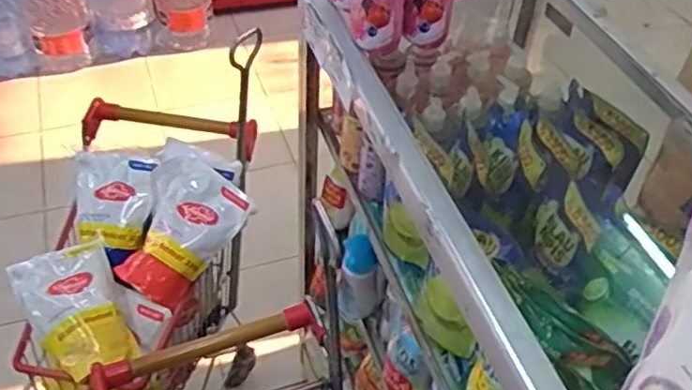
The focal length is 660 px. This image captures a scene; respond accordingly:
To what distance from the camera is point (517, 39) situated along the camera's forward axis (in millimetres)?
1129

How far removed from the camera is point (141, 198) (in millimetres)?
1291

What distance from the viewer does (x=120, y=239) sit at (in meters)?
1.25

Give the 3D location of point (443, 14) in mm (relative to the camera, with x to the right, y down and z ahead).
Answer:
(119, -221, 816)

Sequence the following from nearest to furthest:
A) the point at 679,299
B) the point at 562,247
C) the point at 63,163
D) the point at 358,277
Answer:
the point at 679,299 → the point at 562,247 → the point at 358,277 → the point at 63,163

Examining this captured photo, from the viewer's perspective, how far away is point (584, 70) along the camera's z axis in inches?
46.22

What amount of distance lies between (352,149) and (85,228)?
584mm

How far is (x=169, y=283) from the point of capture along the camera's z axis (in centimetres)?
118.9

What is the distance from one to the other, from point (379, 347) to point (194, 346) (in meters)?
0.30

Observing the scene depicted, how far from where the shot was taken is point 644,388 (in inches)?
17.03

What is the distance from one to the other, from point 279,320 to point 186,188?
33.1 cm

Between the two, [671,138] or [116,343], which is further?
[671,138]

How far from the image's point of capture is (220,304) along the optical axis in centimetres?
142.7

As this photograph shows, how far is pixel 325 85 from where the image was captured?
1.09 meters

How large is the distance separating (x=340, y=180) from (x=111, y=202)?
45.1cm

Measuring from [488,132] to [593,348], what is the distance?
35.5 centimetres

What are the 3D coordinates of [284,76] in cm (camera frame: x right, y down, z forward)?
(-25.2, -48.7, 273.2)

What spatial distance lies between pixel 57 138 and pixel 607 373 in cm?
250.7

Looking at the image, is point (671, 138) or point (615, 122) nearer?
point (615, 122)

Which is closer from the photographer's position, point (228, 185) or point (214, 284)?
point (228, 185)

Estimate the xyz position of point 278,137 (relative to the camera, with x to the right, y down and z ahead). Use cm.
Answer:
(-25.3, -21.4, 247.5)

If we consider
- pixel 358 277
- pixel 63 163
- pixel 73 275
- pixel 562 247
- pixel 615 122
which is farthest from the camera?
pixel 63 163

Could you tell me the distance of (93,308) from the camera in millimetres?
1130
